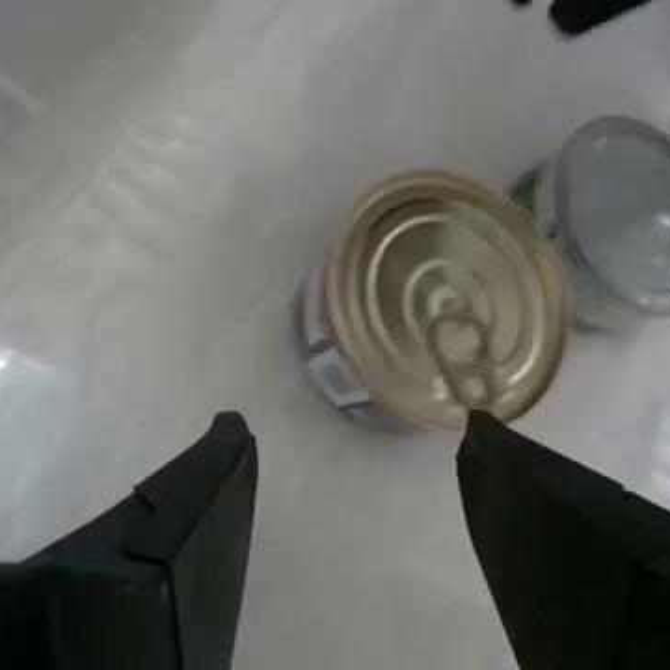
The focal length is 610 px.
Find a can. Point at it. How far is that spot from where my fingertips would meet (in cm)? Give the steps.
Where the fingertips would meet: pixel (355, 446), depth ≈ 11.0 cm
Can: pixel (432, 300), depth ≈ 18.7 cm
Forward = object depth - fingertip depth = 18.7 - 11.0 = 7.7 cm
Right of the fingertips ≈ 3.1 cm
Down from the fingertips ≈ -3.1 cm
Straight-line distance = sqrt(forward^2 + right^2 + down^2) = sqrt(7.7^2 + 3.1^2 + (-3.1)^2) = 8.9 cm
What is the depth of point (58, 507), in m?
0.18
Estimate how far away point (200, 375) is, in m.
0.20
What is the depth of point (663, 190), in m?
0.24
